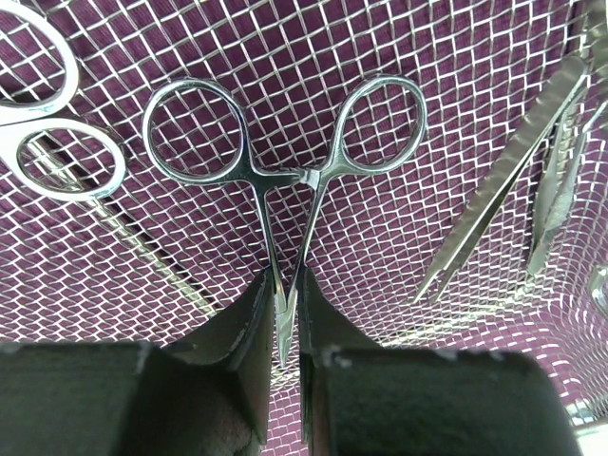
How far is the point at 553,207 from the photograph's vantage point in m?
0.142

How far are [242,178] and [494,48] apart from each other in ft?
0.247

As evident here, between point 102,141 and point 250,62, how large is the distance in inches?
1.68

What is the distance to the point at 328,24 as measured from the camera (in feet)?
0.283

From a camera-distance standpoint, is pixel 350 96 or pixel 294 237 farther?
pixel 294 237

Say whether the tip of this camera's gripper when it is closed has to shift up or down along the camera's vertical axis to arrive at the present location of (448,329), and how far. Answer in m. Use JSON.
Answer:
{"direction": "down", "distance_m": 0.035}

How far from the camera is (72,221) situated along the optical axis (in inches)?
4.52

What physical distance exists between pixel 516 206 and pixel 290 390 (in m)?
0.155

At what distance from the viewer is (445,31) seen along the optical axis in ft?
0.299

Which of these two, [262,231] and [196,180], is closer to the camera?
[196,180]

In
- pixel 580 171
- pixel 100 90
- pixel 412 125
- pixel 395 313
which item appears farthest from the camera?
pixel 395 313

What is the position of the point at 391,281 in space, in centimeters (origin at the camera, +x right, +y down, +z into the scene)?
(3.9, 2.1, 16.2)

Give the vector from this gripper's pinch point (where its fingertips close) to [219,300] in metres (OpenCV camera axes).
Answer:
(-0.029, 0.011, 0.005)

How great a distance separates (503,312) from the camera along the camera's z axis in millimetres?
198

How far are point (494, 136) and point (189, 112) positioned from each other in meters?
0.091

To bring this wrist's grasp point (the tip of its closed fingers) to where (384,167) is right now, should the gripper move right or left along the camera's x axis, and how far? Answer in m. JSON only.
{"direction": "right", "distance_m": 0.029}

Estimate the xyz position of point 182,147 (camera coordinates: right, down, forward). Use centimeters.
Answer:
(-3.2, -2.3, 10.1)

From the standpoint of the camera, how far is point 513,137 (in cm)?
11.8

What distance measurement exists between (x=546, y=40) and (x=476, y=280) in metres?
0.106

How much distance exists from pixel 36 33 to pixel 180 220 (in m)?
0.059

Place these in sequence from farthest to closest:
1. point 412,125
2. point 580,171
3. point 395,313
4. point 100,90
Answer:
point 395,313, point 580,171, point 412,125, point 100,90

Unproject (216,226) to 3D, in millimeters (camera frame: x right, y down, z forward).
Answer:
(-29, -2, 124)

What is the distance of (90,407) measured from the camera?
0.097ft

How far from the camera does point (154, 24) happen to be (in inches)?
3.16

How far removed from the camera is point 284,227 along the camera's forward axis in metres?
0.130

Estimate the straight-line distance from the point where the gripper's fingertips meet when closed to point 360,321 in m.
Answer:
0.053

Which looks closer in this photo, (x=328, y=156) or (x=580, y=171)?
(x=328, y=156)
